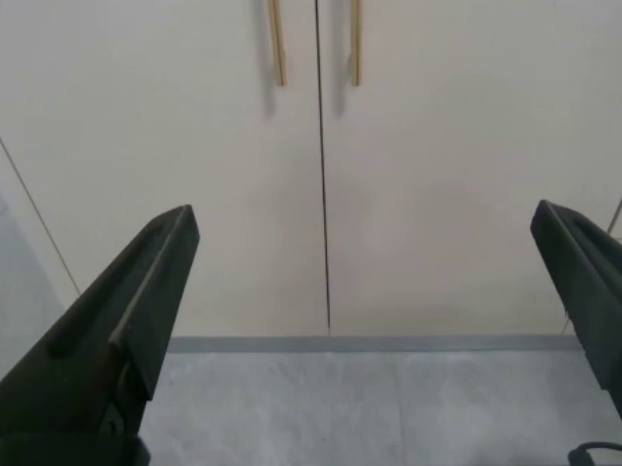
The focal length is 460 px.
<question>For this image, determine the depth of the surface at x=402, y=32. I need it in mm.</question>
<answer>Maybe 466 millimetres.</answer>
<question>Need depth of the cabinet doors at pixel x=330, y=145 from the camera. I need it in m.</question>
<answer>0.553 metres or so.</answer>
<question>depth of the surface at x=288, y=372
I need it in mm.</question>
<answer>I'd estimate 879 millimetres.</answer>
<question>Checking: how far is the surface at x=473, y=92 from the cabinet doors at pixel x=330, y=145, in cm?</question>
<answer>Roughly 17.5 centimetres.</answer>
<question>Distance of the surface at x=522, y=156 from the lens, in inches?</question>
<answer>Approximately 21.7 inches.</answer>
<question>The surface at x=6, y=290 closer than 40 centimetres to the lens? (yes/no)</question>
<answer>no</answer>
